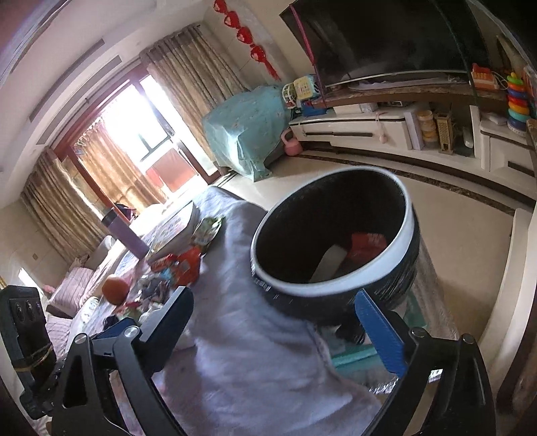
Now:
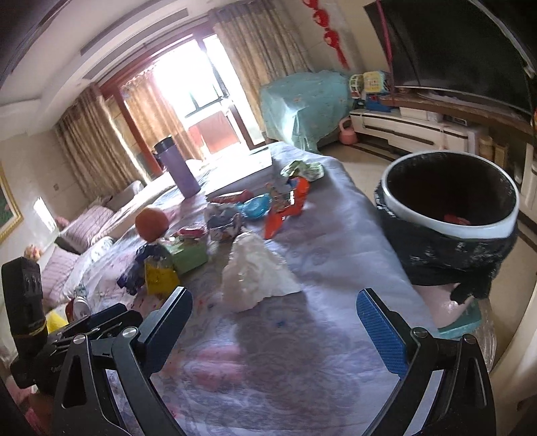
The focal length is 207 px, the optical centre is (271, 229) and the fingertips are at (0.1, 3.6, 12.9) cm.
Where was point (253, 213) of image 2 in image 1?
[171, 280]
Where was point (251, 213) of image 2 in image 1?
[170, 280]
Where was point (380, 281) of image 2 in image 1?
[239, 337]
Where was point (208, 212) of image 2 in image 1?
[142, 283]
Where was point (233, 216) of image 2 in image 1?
[157, 285]
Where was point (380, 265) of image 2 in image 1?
[241, 323]
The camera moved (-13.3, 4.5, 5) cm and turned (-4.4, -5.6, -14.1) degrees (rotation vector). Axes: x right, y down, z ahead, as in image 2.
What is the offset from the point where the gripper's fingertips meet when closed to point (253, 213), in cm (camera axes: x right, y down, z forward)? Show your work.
Same point in image 1: (171, 280)
Lens distortion: too large to triangulate
Depth by eye ≈ 30.4 cm
Right of the camera = (x − centre x) × depth / focal length = (253 − 271) × 30.4 / 207 = -2.6 cm
Down from the camera = (y − centre y) × depth / focal length = (213 − 229) × 30.4 / 207 = -2.3 cm
From the fingertips = (right, down, depth) − fingertips = (-2.6, -2.3, 30.4) − (0.1, 3.6, 12.9) = (-2.7, -5.9, 17.5) cm
Is that point where the fingertips would close? no
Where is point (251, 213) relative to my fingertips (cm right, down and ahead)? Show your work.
Same point in image 1: (170, 280)
Lens distortion: too large to triangulate
Depth by eye ≈ 30.6 cm
Right of the camera ≈ -3.1 cm
Down from the camera ≈ -2.3 cm
From the fingertips = (right, down, depth) − fingertips = (-3.1, -2.3, 30.6) − (0.1, 3.6, 12.9) = (-3.2, -5.9, 17.7) cm
Is that point where the fingertips would close? no
